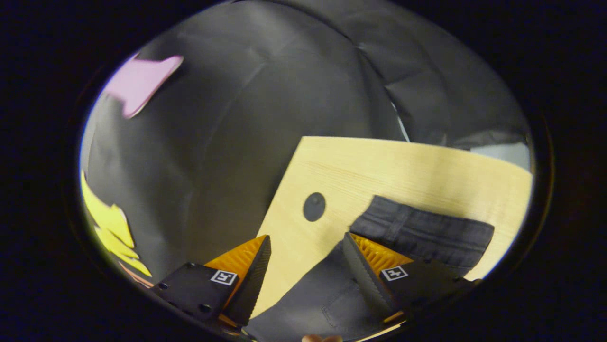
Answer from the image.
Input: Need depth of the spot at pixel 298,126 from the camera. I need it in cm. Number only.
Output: 34.5
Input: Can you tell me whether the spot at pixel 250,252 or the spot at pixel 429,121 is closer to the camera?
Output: spot at pixel 250,252
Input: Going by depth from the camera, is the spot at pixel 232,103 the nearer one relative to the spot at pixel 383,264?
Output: no
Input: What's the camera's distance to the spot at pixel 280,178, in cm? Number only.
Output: 36.1
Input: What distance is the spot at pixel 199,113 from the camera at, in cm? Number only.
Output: 21.3
